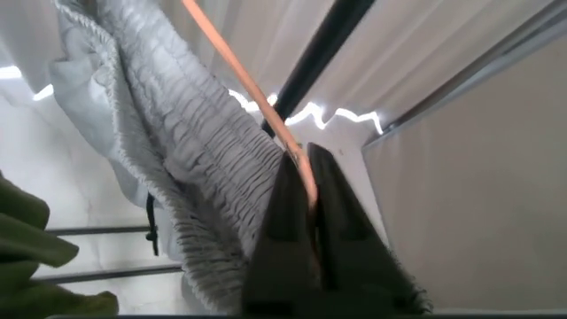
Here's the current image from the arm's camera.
Question: Along the viewing direction, how far away is the surface at (513, 148)?
Answer: ~97 cm

Question: Along the viewing direction, how far away is the surface at (32, 77)?
Answer: ~100 cm

Question: Which is nearer in depth, the surface at (77, 143) or the surface at (560, 275)?
Answer: the surface at (560, 275)

Question: Give me the depth of the surface at (448, 301).
Answer: ~113 cm

Question: Tell me the distance from the camera to the surface at (299, 34).
Answer: ~103 cm

Question: Tell me the distance from the camera to the surface at (508, 143).
Answer: ~99 cm

